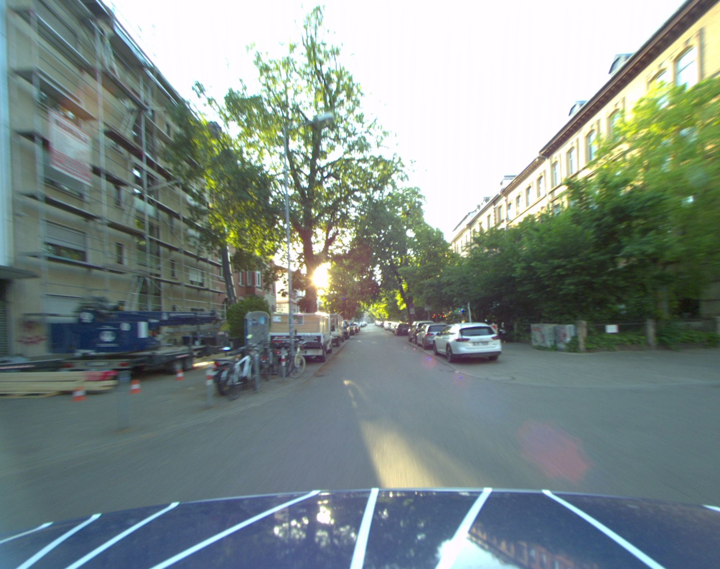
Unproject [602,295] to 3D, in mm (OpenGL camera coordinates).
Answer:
(9261, -449, -12274)

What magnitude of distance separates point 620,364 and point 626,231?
4.87 meters

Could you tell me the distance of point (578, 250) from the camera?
11.7 m

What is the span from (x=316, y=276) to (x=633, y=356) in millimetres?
16336

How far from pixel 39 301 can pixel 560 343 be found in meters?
19.8

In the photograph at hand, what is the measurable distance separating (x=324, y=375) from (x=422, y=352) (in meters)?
8.08

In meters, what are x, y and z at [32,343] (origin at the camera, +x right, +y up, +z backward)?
(-11.33, -2.13, -11.99)

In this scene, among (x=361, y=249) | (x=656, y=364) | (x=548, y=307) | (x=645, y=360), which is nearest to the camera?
(x=656, y=364)

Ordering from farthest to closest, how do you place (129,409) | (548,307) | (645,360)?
(548,307) → (645,360) → (129,409)

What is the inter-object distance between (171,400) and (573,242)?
13.3 m

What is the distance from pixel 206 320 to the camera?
1553 cm

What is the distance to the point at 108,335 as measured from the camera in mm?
8922

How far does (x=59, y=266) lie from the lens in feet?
44.1

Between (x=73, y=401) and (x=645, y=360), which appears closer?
(x=73, y=401)

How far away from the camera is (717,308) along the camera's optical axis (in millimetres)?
13670

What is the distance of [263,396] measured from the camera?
8.34 meters

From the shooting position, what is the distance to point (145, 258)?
1685 centimetres

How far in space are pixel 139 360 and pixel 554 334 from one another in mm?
15303

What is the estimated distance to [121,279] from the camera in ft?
54.2

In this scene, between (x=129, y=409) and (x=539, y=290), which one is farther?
(x=539, y=290)

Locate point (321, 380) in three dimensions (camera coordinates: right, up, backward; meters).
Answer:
(-1.21, -3.14, -10.53)

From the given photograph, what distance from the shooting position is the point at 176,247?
21.1 meters
